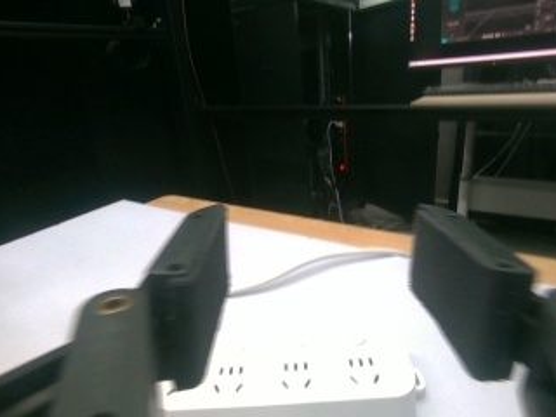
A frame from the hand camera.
strip position in the image - [294, 384]
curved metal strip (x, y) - No curved metal strip visible
